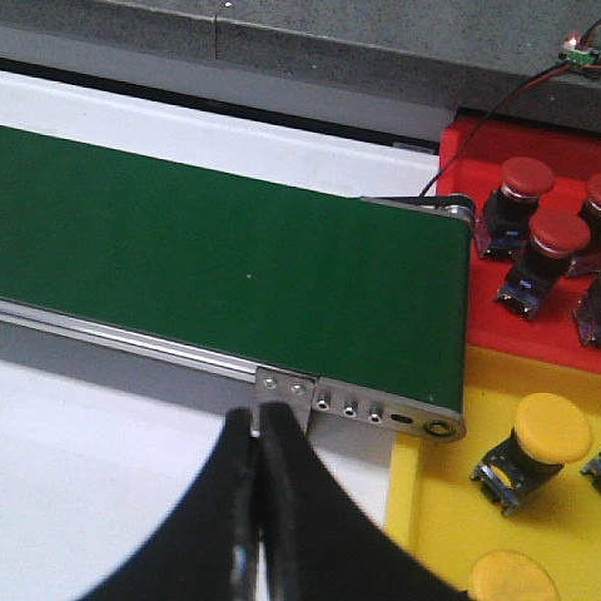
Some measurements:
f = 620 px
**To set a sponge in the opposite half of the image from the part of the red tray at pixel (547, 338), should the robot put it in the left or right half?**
left

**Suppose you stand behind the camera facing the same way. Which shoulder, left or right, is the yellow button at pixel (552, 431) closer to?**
right

